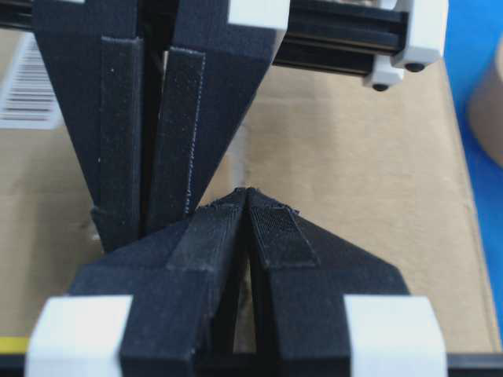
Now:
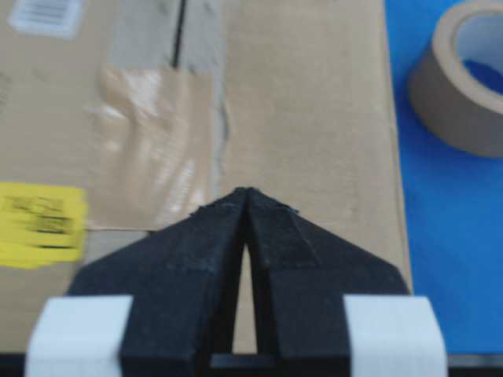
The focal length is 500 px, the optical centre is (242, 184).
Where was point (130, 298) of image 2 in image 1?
on the gripper
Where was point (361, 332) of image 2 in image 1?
on the gripper
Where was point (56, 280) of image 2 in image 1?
out of view
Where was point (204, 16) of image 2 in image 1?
hidden
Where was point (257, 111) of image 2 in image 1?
[291, 190]
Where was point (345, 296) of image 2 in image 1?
on the gripper
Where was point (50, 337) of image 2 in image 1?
on the gripper
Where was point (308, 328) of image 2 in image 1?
on the gripper
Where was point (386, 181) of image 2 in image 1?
[473, 271]
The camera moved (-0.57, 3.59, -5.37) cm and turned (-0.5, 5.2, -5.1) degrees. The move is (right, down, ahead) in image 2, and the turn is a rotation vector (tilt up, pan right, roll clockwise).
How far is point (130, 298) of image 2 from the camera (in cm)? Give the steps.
Match in image 1: it moves with the camera, so can't triangulate
Depth by eye ≈ 6.8 cm
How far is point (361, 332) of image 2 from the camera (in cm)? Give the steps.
Match in image 1: it moves with the camera, so can't triangulate
Depth by eye ≈ 6.2 cm
